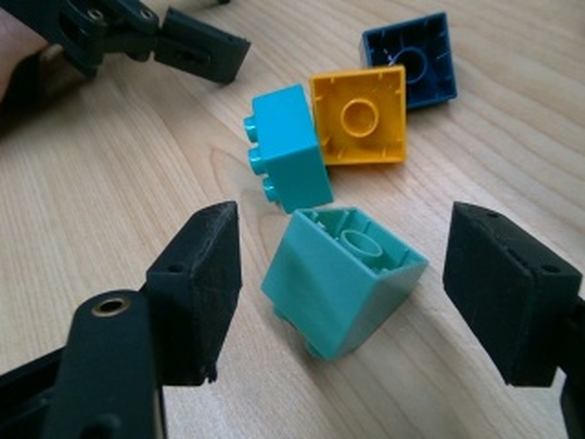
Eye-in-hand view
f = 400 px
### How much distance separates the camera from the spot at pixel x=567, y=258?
116 millimetres

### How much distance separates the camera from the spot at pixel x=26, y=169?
205 millimetres

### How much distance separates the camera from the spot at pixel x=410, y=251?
118 millimetres

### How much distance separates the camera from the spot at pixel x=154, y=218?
166 millimetres

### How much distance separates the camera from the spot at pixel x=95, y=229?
171 millimetres

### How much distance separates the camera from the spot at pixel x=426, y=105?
163 millimetres

